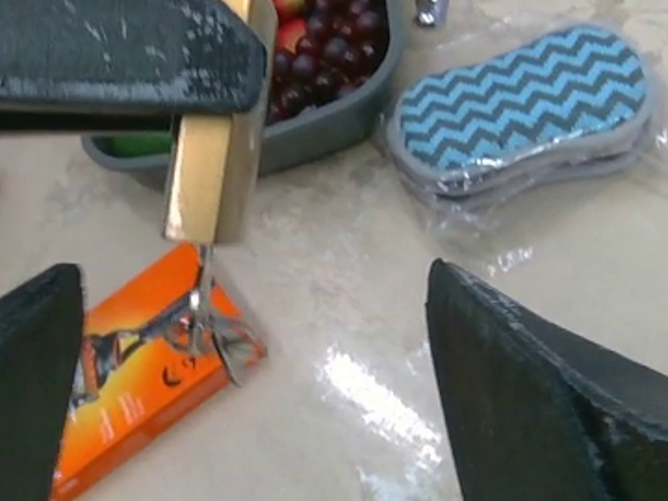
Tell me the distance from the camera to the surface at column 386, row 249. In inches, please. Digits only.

19.1

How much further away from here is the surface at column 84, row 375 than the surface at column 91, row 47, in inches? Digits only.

14.5

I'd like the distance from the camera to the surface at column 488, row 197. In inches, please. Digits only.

17.4

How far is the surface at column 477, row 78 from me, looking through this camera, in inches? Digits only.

18.1

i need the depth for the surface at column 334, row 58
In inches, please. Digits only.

20.1

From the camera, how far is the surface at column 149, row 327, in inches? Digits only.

18.9

